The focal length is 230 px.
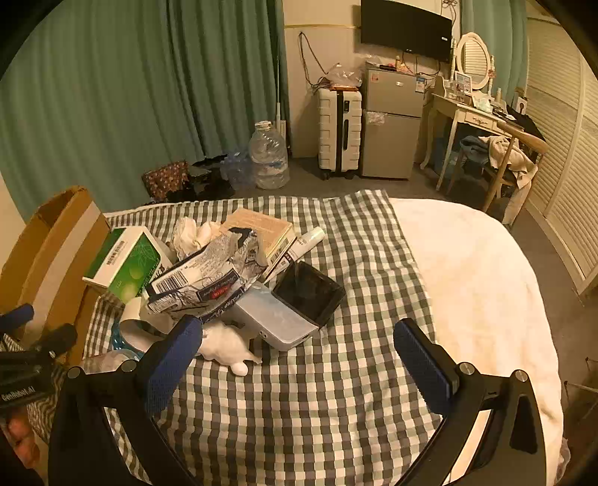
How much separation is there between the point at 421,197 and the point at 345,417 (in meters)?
1.526

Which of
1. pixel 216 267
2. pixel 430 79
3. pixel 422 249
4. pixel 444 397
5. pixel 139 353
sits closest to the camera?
pixel 444 397

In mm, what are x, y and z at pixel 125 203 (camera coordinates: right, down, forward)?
(-1062, -288, 1092)

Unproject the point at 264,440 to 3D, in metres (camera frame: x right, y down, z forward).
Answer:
(-0.032, 0.178, 0.160)

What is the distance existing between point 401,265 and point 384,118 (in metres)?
1.299

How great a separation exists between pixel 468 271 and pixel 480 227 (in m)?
0.125

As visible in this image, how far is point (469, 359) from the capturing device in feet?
0.606

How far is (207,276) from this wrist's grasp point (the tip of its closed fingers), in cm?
7.9

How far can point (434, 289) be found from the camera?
0.825ft

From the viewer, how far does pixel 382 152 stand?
1.361 meters

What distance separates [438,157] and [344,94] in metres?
0.936

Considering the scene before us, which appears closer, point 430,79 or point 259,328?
point 259,328

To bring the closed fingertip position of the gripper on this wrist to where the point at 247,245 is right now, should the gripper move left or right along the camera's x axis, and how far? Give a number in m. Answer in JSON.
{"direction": "left", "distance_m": 0.042}

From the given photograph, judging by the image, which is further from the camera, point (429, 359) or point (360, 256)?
point (360, 256)

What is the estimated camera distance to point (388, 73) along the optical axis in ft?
3.229

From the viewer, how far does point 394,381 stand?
187mm

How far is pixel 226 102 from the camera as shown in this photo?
5.031ft

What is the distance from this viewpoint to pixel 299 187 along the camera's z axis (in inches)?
58.56

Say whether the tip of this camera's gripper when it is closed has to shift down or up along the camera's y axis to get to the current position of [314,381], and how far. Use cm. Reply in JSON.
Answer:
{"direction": "down", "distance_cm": 9.1}

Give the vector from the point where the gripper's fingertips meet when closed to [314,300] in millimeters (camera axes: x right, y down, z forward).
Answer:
(15, 14, 106)

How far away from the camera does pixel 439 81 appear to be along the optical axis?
1096 mm

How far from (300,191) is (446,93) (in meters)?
1.309

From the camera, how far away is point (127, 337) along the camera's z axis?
0.616 ft

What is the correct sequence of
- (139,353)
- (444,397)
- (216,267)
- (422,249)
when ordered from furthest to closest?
(422,249) > (139,353) > (216,267) > (444,397)

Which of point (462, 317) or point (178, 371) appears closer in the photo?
point (178, 371)

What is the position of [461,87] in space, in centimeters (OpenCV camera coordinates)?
(119.5, -120.4, 103.7)

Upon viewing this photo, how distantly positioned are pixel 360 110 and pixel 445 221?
116.8cm
